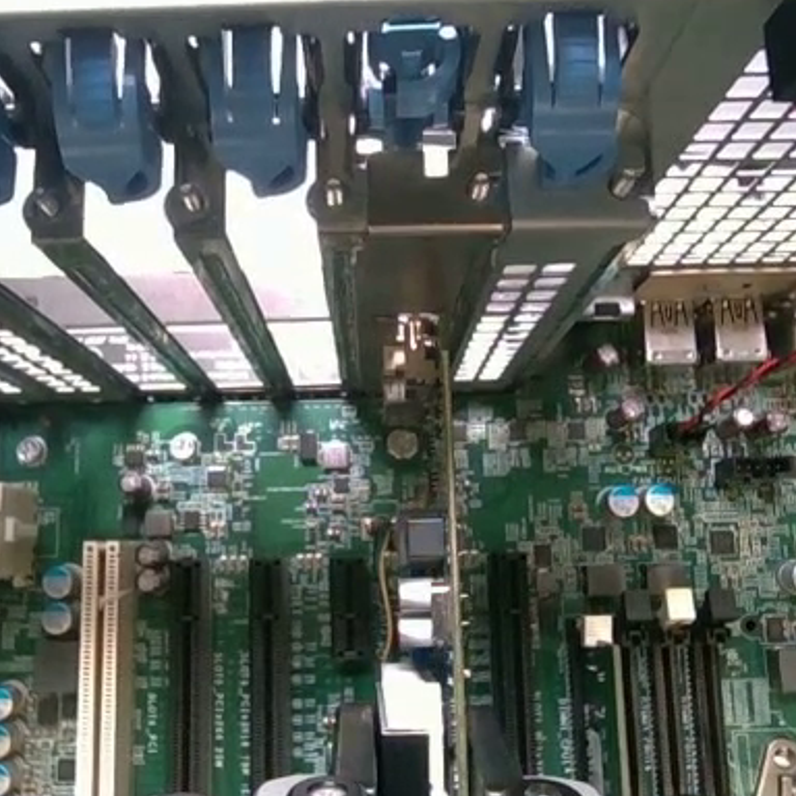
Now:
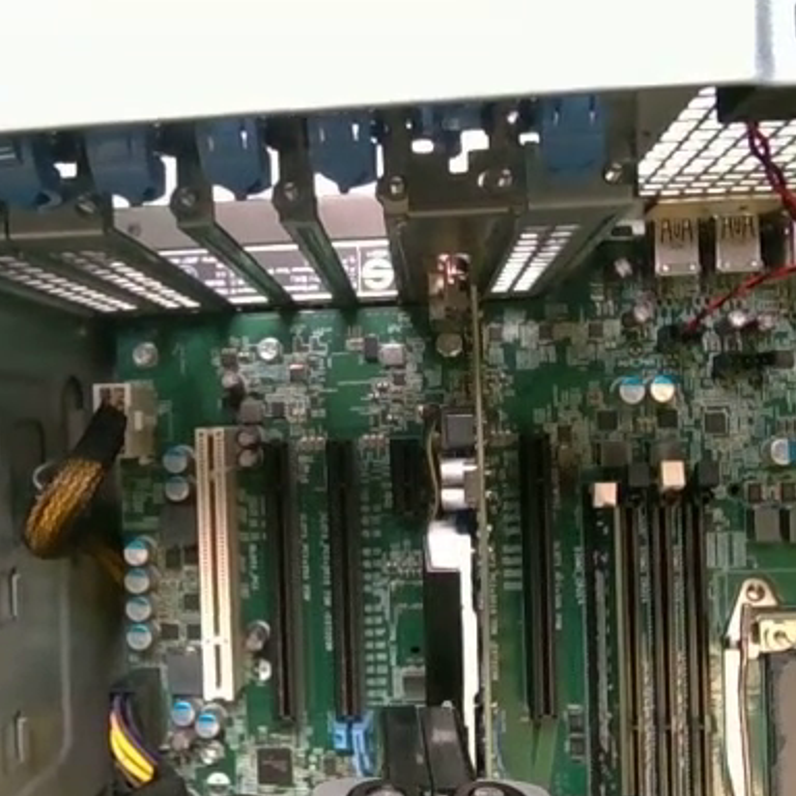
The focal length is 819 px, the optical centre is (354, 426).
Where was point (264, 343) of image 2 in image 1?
[178, 439]
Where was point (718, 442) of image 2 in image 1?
[727, 566]
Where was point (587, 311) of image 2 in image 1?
[566, 408]
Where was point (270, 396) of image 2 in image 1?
[183, 505]
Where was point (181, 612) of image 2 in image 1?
[53, 784]
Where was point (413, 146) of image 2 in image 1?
[357, 146]
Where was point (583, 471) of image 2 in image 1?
[566, 601]
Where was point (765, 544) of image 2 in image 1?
[794, 694]
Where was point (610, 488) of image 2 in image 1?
[604, 621]
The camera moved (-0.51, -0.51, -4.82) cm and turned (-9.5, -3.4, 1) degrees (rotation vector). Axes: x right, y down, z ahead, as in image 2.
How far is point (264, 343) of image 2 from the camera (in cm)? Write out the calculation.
In image 1: (178, 439)
Lens distortion: small
Without the rotation = (178, 439) rotated by (9.5, 3.4, -1) degrees = (226, 306)
Disparity in x = 226 − 264 = -38 px
Pixels from centre = 226 − 354 = -128 px
Depth = (focal length × move right − pixels from centre × move ahead) / disparity = (819 × (-0.51) − (-128) × (-4.82)) / (-38) = (-417.69 − 616.96) / (-38) = -1034.65 / (-38) = 27.2 cm
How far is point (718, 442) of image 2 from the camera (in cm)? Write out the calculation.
In image 1: (727, 566)
Lens distortion: small
Without the rotation = (727, 566) rotated by (9.5, 3.4, -1) degrees = (783, 424)
Disparity in x = 783 − 718 = 65 px
Pixels from centre = 783 − 354 = 429 px
Depth = (focal length × move right − pixels from centre × move ahead) / disparity = (819 × (-0.51) − 429 × (-4.82)) / 65 = (-417.69 − (-2067.78)) / 65 = 1650.09 / 65 = 25.4 cm
